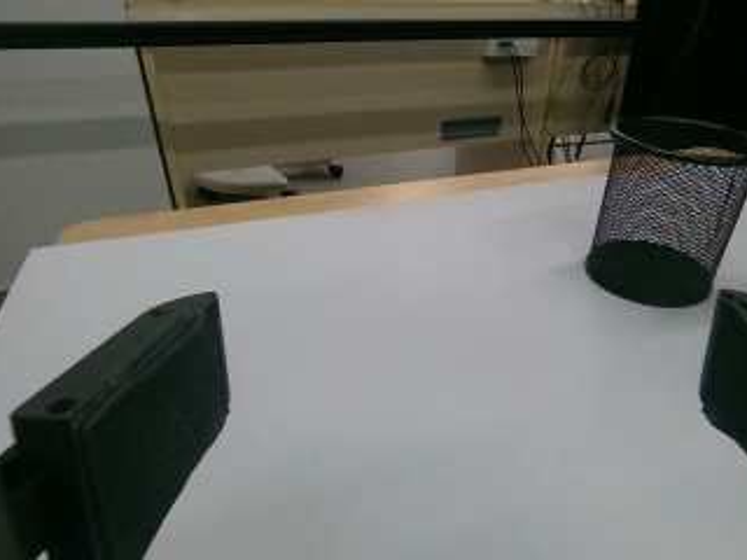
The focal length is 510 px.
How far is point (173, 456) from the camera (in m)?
0.074
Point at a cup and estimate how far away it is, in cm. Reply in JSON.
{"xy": [685, 162], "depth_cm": 27.6}
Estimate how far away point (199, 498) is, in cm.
19.5
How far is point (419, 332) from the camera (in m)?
0.290
